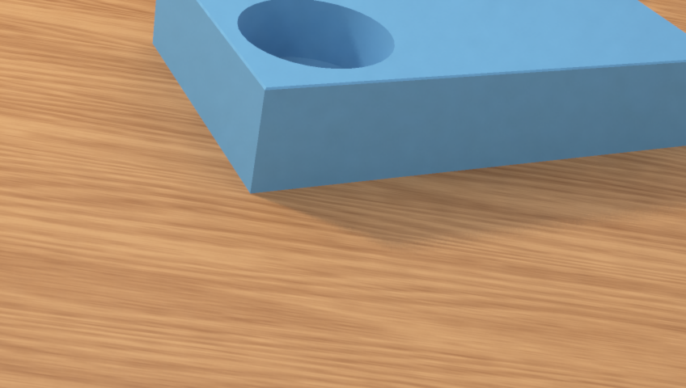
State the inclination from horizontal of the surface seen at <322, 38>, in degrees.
90

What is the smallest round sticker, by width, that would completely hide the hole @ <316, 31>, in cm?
4.5

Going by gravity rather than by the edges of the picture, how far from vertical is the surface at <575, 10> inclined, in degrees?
90

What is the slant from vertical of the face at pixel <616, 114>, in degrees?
0

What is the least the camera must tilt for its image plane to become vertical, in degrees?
32

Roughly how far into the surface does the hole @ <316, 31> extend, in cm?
1.9

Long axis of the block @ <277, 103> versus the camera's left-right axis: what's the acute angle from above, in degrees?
25

